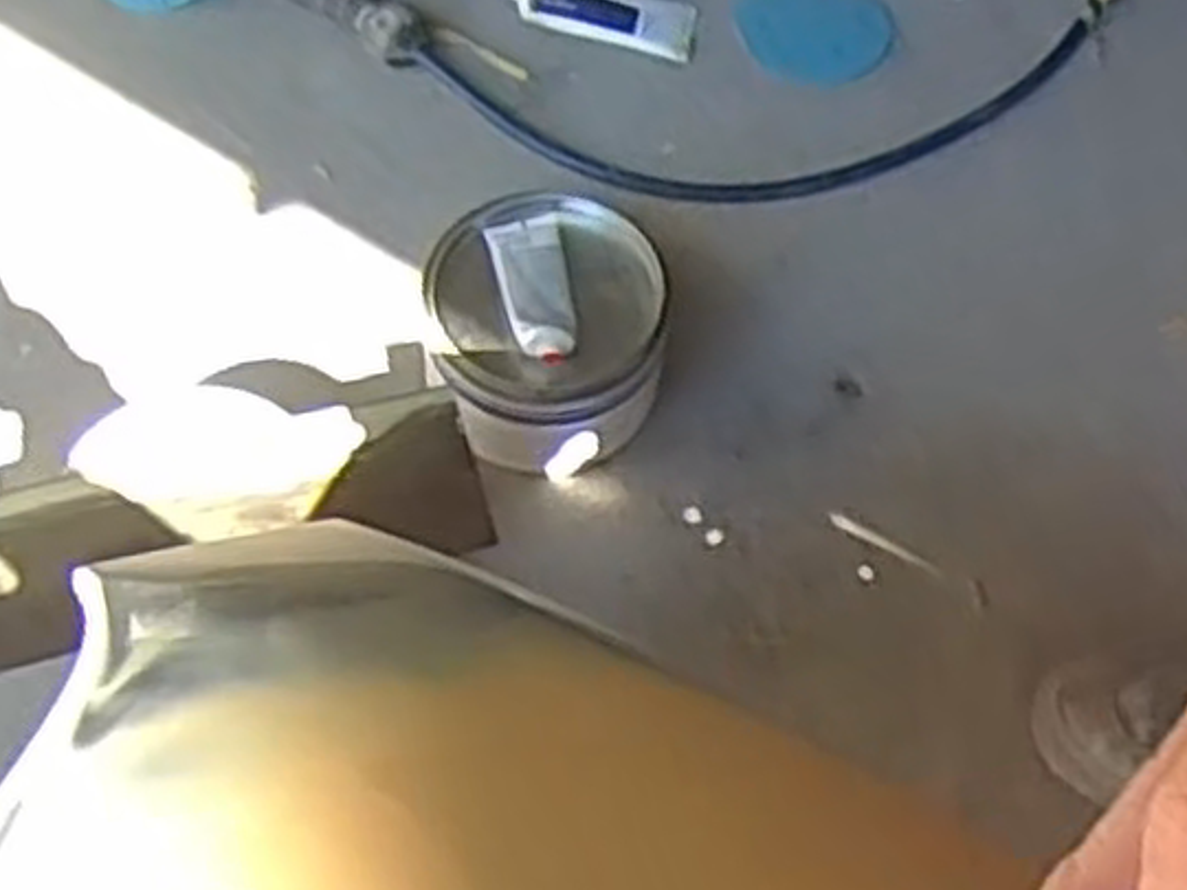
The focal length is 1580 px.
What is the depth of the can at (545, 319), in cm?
98.5
